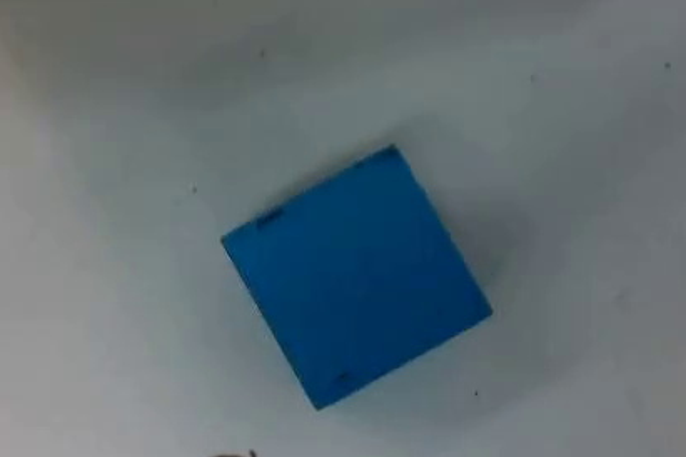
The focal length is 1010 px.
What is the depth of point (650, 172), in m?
0.298
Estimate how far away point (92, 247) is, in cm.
29.2
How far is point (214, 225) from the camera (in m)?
0.294
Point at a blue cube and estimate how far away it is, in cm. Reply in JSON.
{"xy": [358, 279], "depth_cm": 24.4}
